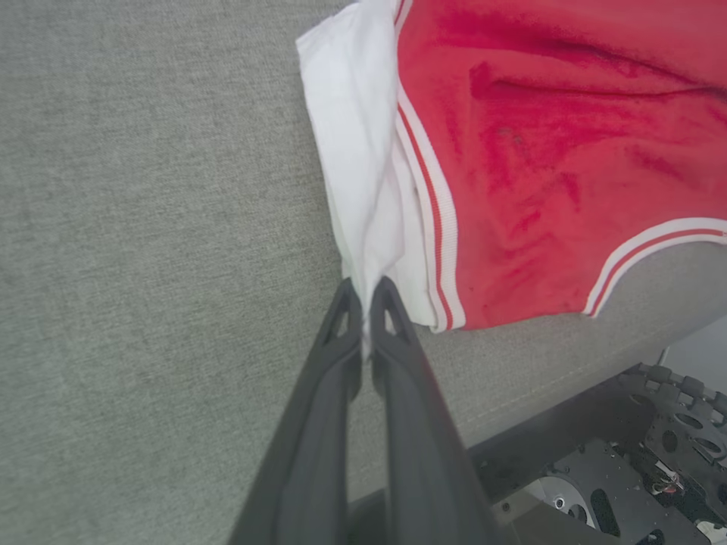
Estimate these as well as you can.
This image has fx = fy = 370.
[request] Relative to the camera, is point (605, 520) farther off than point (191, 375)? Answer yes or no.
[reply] yes
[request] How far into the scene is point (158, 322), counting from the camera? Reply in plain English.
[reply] 14.5 centimetres from the camera.
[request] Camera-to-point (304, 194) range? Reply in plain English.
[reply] 16.1 centimetres.
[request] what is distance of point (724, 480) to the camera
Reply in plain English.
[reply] 40.1 centimetres, roughly.
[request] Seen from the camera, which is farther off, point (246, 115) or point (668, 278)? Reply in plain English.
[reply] Point (668, 278), I'd say.
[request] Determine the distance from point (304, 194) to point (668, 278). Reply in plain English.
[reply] About 22.3 centimetres.
